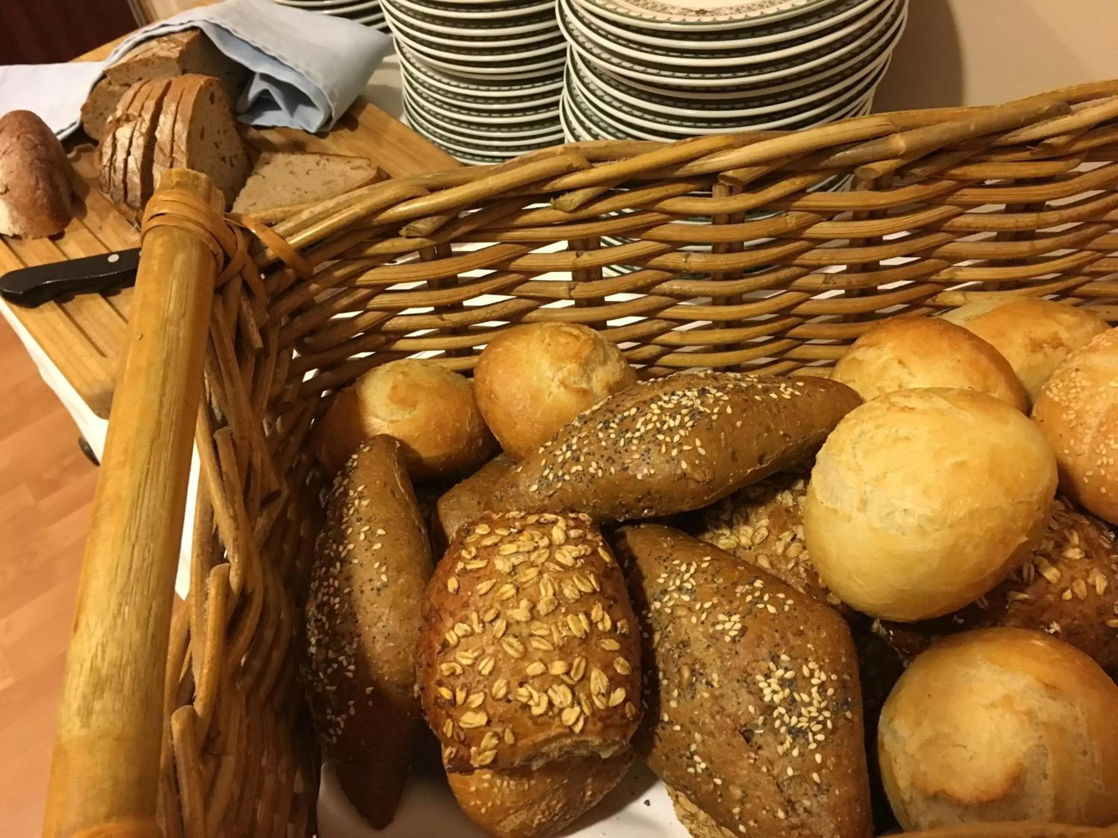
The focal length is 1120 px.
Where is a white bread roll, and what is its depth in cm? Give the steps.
Location: (927, 502)
Edge pixels: (815, 567), (1041, 435)
Apparent span = sqrt((1041 - 815)**2 + (567 - 435)**2) = 262 px
Real span ~ 8.8 cm
Depth = focal length * real span / apparent span = 1120 * 8.8 / 262 = 37.6 cm
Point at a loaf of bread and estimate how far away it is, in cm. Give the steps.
Location: (368, 627)
Edge pixels: (365, 818), (371, 439)
Apparent span = sqrt((371 - 365)**2 + (818 - 439)**2) = 379 px
Real span ~ 14.2 cm
Depth = focal length * real span / apparent span = 1120 * 14.2 / 379 = 42.0 cm
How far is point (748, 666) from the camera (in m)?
0.385
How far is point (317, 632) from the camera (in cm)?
41.9
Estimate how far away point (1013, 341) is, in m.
0.466
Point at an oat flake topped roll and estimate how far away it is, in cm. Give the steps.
Location: (528, 646)
Edge pixels: (526, 764), (534, 514)
Apparent span = sqrt((534 - 526)**2 + (764 - 514)**2) = 250 px
Real span ~ 8.5 cm
Depth = focal length * real span / apparent span = 1120 * 8.5 / 250 = 38.1 cm
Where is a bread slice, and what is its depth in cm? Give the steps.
Location: (301, 179)
Edge pixels: (240, 190), (376, 167)
Apparent span = sqrt((376 - 240)**2 + (190 - 167)**2) = 138 px
Real span ~ 8.8 cm
Depth = focal length * real span / apparent span = 1120 * 8.8 / 138 = 71.4 cm
